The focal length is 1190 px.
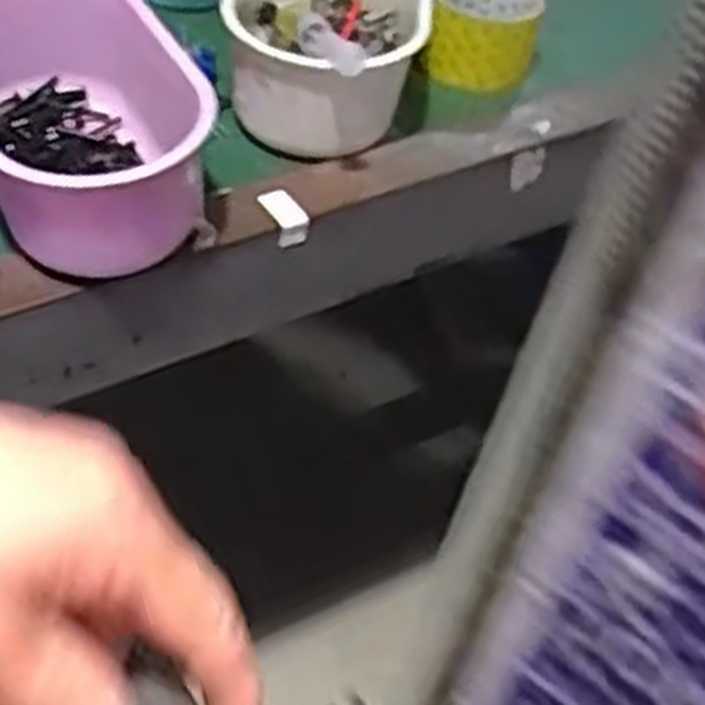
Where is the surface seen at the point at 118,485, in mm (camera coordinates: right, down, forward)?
(-57, 32, 285)

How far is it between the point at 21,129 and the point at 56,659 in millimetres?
521

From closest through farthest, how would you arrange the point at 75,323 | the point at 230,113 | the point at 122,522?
1. the point at 122,522
2. the point at 75,323
3. the point at 230,113

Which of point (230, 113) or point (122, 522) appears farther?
point (230, 113)

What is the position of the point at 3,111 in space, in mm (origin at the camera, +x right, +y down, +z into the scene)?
(-227, -157, 746)

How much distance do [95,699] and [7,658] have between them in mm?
26

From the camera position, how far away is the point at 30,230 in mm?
640

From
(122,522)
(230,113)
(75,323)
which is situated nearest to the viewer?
(122,522)

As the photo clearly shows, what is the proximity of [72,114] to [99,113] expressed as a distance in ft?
0.06

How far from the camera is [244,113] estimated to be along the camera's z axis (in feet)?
2.62

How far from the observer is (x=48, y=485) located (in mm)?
279

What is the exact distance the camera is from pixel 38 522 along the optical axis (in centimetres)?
27.5

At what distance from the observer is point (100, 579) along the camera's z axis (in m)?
0.28

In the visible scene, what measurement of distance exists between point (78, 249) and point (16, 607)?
408 millimetres

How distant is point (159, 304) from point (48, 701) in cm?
45.8

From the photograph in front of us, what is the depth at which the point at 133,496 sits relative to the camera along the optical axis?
286 millimetres

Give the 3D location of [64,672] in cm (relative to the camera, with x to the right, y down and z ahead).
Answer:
(-6.8, 7.5, 28.2)

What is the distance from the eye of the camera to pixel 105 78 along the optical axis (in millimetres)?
773

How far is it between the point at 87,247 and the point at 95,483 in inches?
15.40

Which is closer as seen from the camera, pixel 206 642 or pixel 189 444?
pixel 206 642

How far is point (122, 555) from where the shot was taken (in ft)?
0.92

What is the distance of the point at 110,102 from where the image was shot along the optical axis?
2.500 feet

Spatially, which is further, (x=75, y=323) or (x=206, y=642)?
(x=75, y=323)
